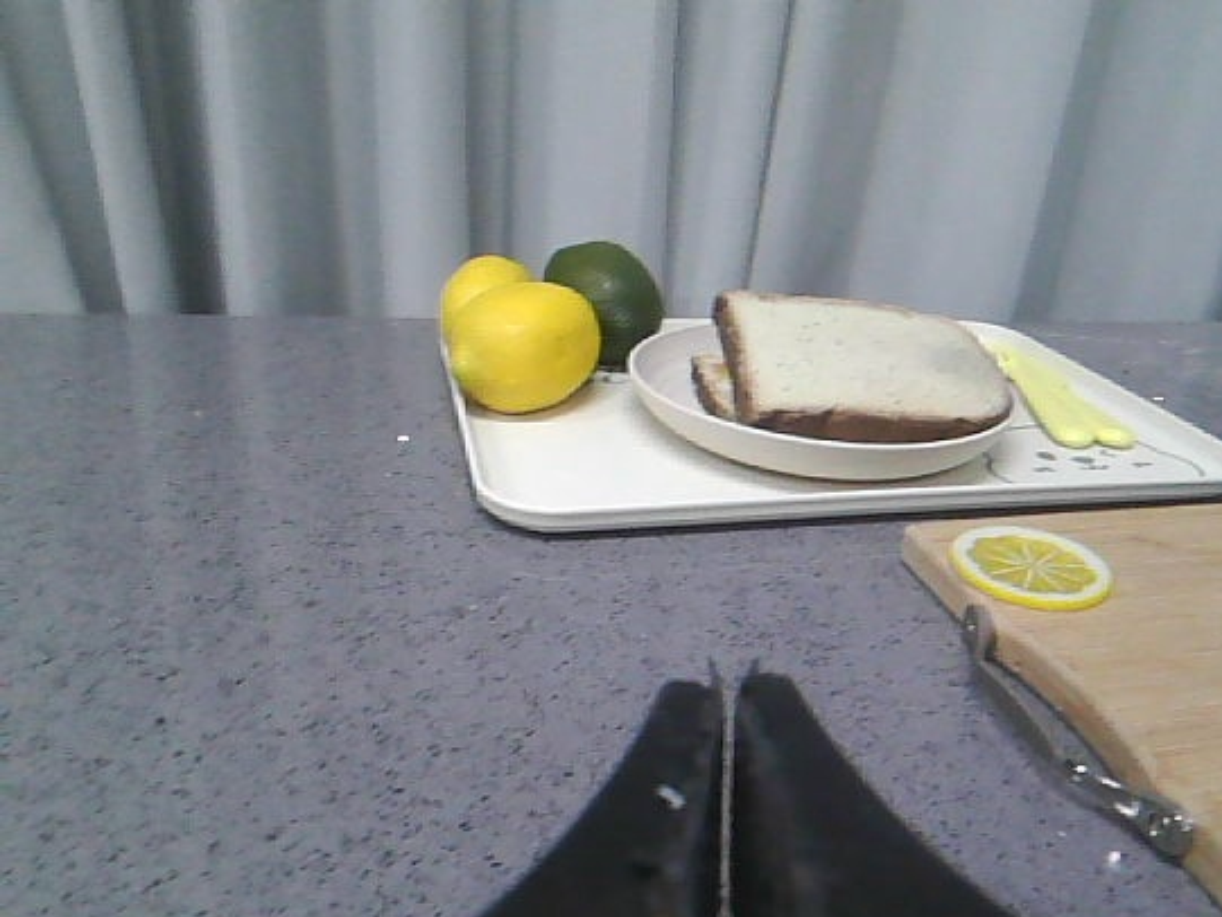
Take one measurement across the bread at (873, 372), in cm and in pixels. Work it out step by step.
Real span ≈ 13.8 cm
Edge pixels: (725, 359), (1006, 384)
Apparent span = √((1006 - 725)² + (384 - 359)²) = 282 px
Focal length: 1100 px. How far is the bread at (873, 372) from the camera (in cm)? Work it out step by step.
Distance from the camera = focal length × real span / apparent span = 1100 × 13.8 / 282 = 53.8 cm
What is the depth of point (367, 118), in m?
0.683
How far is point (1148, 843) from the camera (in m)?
0.304
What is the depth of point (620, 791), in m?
0.094
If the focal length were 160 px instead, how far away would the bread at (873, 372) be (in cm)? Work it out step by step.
Distance from the camera = focal length × real span / apparent span = 160 × 13.8 / 282 = 7.8 cm
